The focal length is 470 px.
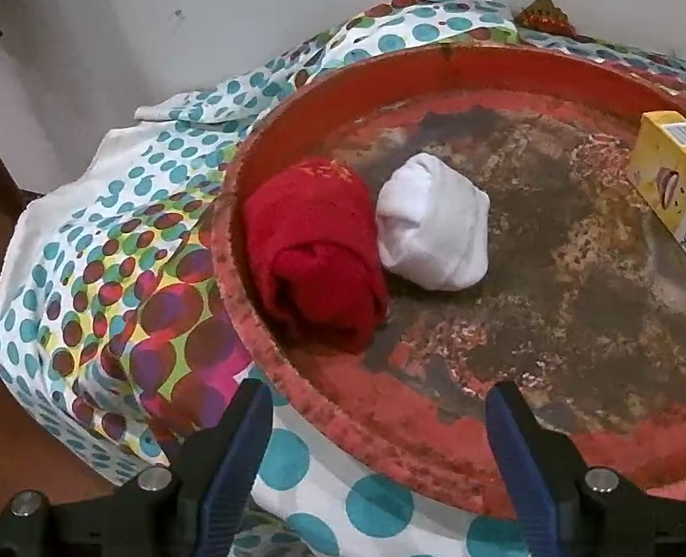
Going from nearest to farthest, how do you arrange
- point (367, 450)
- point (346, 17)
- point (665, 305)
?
point (367, 450), point (665, 305), point (346, 17)

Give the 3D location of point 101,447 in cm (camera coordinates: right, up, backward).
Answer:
(-27.3, -19.0, -44.6)

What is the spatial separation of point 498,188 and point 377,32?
0.734 feet

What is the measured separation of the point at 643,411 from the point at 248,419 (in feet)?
0.532

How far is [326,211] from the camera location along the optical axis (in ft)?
0.602

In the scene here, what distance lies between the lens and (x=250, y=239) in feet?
0.652

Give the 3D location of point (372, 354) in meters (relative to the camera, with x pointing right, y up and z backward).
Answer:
(0.012, -0.033, -0.196)

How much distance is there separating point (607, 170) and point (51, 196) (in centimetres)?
60.9

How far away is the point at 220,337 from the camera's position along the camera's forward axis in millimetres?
209

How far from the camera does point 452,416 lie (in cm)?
17.4

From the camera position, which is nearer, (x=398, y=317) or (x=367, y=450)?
(x=367, y=450)

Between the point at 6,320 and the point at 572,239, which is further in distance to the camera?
the point at 6,320

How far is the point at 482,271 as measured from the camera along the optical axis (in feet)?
0.647

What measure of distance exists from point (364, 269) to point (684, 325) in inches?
6.40

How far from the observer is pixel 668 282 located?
20.1 cm

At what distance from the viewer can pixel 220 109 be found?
1.924ft

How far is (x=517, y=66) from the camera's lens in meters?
0.309
